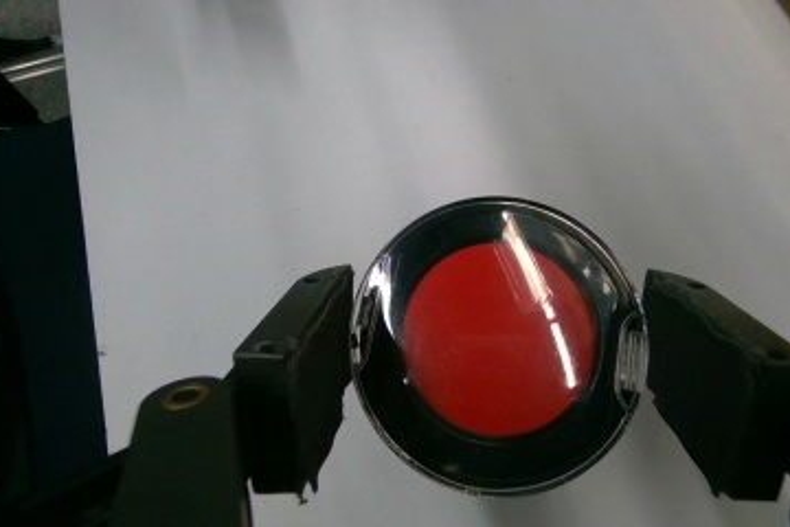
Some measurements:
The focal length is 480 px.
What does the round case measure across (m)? 0.050
